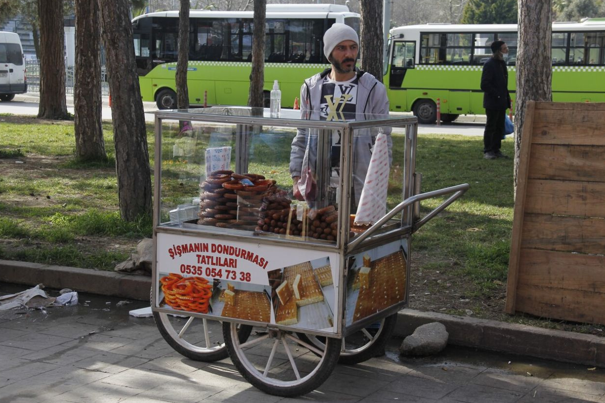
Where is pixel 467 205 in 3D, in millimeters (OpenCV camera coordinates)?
(1889, 45, 9033)

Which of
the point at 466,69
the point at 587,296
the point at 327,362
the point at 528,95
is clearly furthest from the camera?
the point at 466,69

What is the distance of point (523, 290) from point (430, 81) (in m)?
19.2

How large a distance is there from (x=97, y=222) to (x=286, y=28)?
18895 mm

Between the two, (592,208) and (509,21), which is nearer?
(592,208)

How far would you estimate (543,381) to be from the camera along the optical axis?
4.52 metres

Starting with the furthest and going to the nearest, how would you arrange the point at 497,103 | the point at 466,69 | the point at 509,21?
1. the point at 509,21
2. the point at 466,69
3. the point at 497,103

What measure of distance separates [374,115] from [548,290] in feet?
6.03

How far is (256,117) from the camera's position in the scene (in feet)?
13.6

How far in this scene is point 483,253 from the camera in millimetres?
6589

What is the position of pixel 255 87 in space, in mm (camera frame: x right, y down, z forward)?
(-1065, -2572, 17795)

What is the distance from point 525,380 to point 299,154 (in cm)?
184

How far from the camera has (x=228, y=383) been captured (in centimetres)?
440

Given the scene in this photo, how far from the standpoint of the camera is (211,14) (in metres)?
26.3

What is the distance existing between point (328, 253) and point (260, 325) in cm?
56

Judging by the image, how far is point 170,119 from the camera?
14.2ft

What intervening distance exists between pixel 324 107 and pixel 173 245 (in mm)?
1291

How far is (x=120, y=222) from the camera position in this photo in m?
7.90

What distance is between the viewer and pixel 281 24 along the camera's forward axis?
2579 centimetres

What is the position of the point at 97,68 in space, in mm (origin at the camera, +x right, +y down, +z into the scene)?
(-3419, -2225, 13127)

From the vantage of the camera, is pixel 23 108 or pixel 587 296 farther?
pixel 23 108

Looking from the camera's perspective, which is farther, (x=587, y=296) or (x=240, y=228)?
(x=587, y=296)

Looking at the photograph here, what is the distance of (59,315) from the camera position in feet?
18.8
